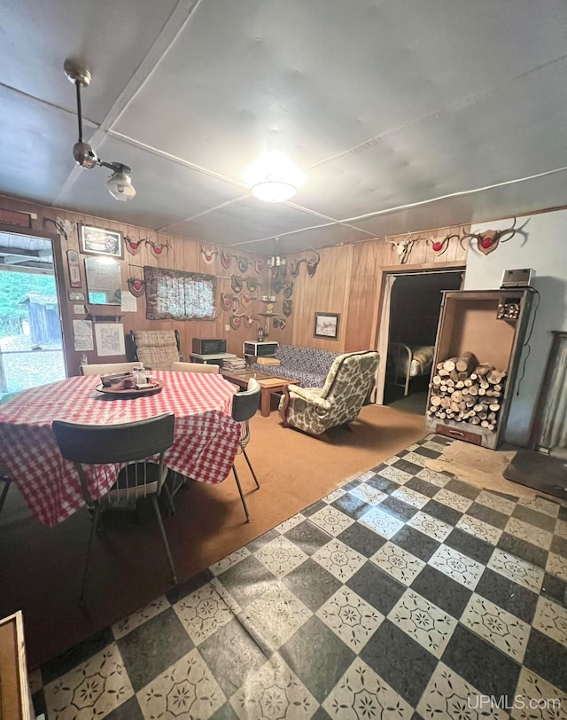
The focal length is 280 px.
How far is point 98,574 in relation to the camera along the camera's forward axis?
1458 millimetres

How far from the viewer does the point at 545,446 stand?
296 centimetres

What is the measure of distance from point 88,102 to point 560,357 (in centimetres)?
426

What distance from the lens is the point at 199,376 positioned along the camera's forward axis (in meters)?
2.47

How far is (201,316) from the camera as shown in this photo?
189 inches

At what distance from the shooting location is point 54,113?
164 cm

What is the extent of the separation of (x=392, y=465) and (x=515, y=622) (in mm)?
1356

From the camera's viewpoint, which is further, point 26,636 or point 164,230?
point 164,230

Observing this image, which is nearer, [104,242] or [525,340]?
[525,340]

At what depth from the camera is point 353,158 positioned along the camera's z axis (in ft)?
6.51

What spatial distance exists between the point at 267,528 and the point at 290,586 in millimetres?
407

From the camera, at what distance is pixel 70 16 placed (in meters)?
1.08

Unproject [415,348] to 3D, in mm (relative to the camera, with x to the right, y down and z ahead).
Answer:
(2414, -218, 5172)

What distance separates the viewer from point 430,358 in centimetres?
510

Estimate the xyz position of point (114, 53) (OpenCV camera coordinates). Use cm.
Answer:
(-74, -134, 124)

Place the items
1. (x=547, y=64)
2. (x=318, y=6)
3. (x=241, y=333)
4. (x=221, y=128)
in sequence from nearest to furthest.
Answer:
(x=318, y=6)
(x=547, y=64)
(x=221, y=128)
(x=241, y=333)

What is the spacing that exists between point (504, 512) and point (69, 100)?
148 inches

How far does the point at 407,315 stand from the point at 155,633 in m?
5.90

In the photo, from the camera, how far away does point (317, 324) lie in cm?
498

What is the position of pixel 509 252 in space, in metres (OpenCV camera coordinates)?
(2.45, -1.16, 3.07)

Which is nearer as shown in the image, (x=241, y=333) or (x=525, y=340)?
(x=525, y=340)

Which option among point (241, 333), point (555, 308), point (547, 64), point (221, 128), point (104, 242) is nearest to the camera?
point (547, 64)

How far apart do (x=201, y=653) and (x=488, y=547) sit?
5.49ft
